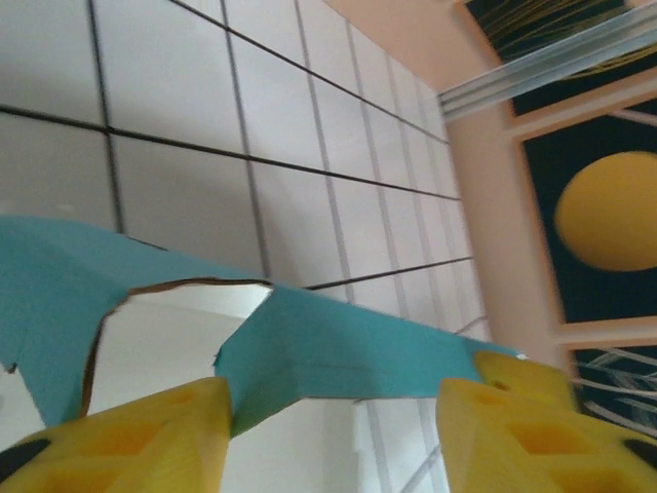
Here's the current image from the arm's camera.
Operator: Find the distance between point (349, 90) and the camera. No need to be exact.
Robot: 440 millimetres
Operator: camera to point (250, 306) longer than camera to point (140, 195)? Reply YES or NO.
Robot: YES
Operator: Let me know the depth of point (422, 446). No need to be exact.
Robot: 418 millimetres
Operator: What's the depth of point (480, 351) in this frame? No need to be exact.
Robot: 172 millimetres
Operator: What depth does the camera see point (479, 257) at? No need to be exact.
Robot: 712 millimetres
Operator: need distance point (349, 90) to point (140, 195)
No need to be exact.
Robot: 293 millimetres
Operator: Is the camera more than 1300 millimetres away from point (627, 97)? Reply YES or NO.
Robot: NO
